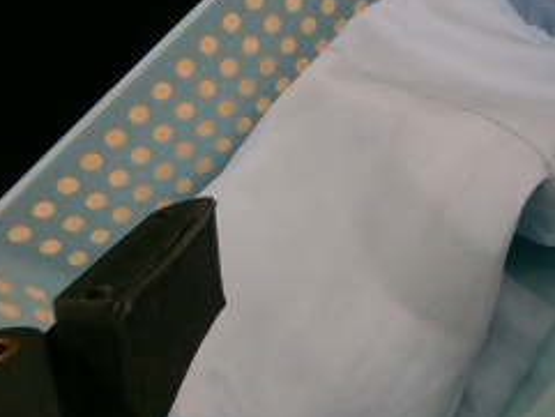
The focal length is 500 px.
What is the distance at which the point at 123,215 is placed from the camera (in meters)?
0.27

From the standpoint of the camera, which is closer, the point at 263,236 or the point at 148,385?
the point at 148,385

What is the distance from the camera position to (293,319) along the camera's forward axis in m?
0.16

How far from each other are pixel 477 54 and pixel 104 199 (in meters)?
0.19

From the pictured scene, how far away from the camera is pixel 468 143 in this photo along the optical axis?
13.1 centimetres

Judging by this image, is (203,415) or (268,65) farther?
(268,65)

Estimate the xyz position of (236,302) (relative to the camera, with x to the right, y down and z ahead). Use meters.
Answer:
(-0.014, 0.034, 0.190)

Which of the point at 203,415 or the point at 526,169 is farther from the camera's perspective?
the point at 203,415

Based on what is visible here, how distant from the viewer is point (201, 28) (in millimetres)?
232

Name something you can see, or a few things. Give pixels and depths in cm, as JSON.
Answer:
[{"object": "cloth", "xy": [392, 201], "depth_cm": 14.3}]

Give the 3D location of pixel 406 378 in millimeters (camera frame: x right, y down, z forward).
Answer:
(34, 45, 130)

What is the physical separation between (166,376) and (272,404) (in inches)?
3.19

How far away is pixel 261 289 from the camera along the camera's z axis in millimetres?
183

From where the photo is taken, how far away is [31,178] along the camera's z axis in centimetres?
23.7

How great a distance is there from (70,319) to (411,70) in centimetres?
18.5

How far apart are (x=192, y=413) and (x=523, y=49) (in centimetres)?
19.0

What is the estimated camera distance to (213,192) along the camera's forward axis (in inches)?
10.02

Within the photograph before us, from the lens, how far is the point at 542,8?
203mm
